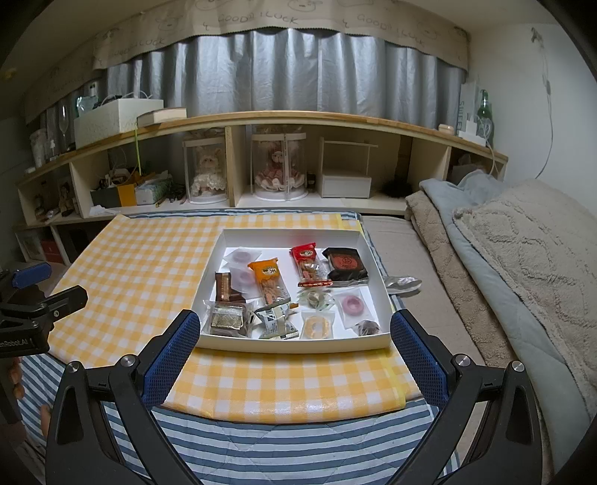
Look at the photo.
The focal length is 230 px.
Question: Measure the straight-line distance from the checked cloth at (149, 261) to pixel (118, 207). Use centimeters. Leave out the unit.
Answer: 47.9

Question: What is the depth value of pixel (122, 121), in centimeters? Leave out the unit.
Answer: 49.3

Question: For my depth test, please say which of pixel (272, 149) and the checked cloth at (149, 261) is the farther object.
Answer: pixel (272, 149)

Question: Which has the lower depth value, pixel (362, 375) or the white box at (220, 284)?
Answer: pixel (362, 375)

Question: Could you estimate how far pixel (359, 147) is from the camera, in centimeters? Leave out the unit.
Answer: 71.9

